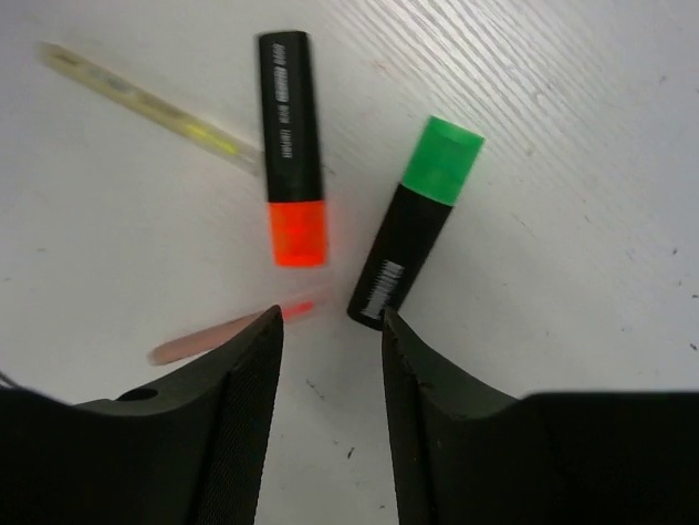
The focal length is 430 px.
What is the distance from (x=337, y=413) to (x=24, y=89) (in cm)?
24.2

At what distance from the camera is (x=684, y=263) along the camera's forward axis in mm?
199

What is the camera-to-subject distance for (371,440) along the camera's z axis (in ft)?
0.842

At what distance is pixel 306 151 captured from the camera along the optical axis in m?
0.197

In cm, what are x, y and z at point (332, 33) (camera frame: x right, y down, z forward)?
(-0.8, -10.1, 19.2)

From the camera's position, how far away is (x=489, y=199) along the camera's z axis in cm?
20.4

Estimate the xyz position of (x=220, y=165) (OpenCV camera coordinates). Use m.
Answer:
(-0.065, -0.049, 0.218)

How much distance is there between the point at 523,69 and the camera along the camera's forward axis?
185 millimetres

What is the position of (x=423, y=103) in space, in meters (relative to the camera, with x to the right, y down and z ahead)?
(0.033, -0.071, 0.195)

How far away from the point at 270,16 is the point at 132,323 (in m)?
0.186

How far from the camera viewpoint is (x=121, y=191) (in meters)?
0.231

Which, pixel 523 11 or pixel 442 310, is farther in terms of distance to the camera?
pixel 442 310

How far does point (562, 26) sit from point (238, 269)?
188mm

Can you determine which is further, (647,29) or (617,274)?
(617,274)

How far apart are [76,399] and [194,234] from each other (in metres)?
0.152

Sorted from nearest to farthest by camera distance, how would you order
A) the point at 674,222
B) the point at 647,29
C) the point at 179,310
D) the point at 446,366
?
the point at 446,366 < the point at 647,29 < the point at 674,222 < the point at 179,310

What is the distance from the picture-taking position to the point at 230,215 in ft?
0.741

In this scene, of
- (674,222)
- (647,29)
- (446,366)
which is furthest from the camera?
(674,222)

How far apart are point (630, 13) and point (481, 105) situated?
0.214 ft

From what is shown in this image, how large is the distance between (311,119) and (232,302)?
11.0 centimetres

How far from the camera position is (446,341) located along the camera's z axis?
9.03 inches

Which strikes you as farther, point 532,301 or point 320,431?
point 320,431

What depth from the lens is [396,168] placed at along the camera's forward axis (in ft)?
0.676
